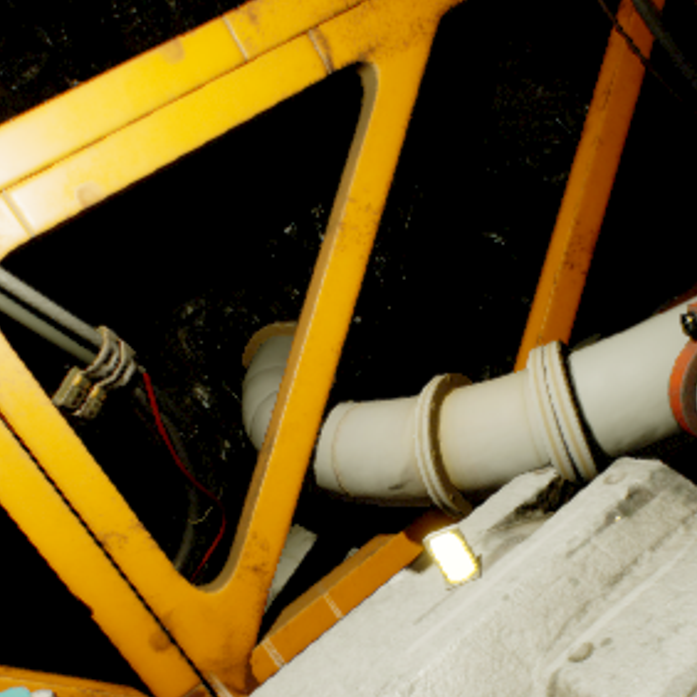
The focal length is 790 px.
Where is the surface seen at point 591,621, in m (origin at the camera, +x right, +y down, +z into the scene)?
(0.73, 0.82, 2.23)

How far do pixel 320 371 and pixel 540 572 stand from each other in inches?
64.5

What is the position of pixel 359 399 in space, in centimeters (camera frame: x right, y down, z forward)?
(8, 40, 558)

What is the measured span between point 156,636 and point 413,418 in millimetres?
1478

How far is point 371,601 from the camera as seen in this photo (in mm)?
2782

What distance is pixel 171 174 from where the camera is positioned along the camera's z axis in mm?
5245

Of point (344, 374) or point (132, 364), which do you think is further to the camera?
point (344, 374)

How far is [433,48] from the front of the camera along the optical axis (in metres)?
5.37

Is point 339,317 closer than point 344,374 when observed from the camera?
Yes

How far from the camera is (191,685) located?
11.1 feet

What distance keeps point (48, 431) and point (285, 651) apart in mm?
1459

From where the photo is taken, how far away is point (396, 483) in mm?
3396

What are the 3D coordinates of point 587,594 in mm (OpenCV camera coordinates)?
(734, 764, 2312)

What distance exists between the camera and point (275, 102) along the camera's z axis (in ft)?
12.3

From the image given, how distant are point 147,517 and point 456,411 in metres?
2.65

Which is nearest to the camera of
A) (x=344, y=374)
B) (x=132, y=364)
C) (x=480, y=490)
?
(x=480, y=490)

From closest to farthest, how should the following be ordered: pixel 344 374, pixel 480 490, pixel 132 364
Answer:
pixel 480 490, pixel 132 364, pixel 344 374

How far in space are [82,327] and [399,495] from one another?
60.1 inches

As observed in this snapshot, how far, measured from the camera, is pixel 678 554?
2.31 metres

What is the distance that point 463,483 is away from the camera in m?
3.22

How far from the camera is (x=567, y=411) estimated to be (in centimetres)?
291

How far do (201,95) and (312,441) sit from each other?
61.4 inches
